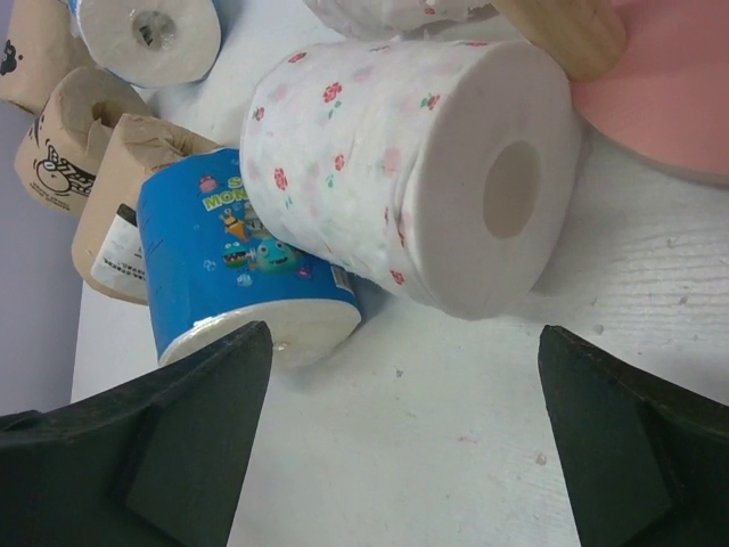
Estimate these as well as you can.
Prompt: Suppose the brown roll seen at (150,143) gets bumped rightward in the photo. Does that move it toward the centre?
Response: yes

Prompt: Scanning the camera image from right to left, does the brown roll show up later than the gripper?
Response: yes

